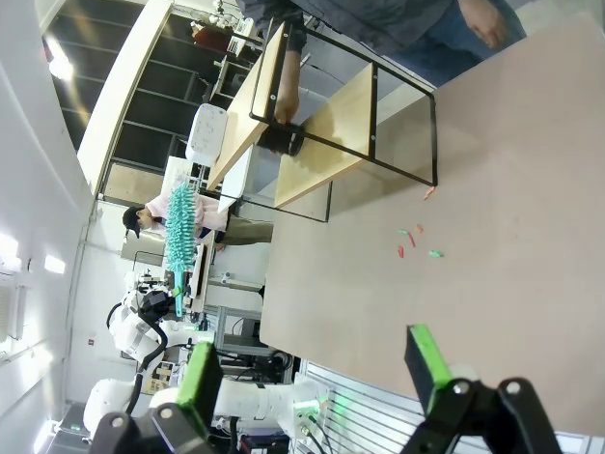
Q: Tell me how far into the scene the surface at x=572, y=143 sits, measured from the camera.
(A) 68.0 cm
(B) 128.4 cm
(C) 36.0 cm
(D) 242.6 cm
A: (C) 36.0 cm
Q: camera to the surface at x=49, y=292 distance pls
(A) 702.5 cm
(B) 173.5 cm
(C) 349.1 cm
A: (C) 349.1 cm
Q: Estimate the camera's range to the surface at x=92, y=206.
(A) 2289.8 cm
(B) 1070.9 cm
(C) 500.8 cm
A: (C) 500.8 cm
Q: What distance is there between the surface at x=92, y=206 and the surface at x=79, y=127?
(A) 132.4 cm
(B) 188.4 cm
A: (A) 132.4 cm
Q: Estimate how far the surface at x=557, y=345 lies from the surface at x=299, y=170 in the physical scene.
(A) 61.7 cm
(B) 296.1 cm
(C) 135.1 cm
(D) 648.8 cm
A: (A) 61.7 cm
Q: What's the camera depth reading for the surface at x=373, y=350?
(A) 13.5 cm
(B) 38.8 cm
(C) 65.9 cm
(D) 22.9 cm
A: (C) 65.9 cm
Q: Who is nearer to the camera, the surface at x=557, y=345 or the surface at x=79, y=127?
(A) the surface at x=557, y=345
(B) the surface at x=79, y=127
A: (A) the surface at x=557, y=345
